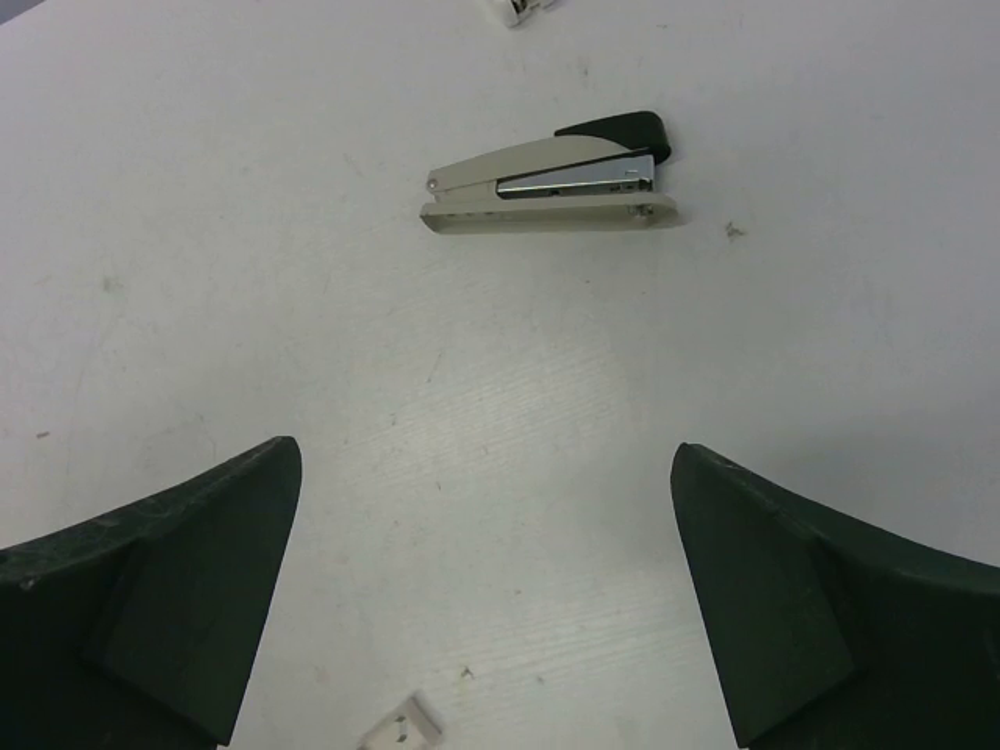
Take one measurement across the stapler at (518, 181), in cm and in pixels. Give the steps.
Physical span ~ 13.5 cm
Endpoints: (431, 191), (654, 168)
Apparent span = sqrt((654 - 431)**2 + (191 - 168)**2) = 224 px
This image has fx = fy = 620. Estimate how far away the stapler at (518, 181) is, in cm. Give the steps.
Distance from the camera = focal length * physical span / apparent span = 620 * 13.5 / 224 = 37.4 cm
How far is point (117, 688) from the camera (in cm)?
7.6
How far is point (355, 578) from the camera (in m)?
0.402
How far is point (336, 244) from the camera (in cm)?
42.4
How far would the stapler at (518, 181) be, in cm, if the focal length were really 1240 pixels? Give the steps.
Distance from the camera = focal length * physical span / apparent span = 1240 * 13.5 / 224 = 74.7 cm
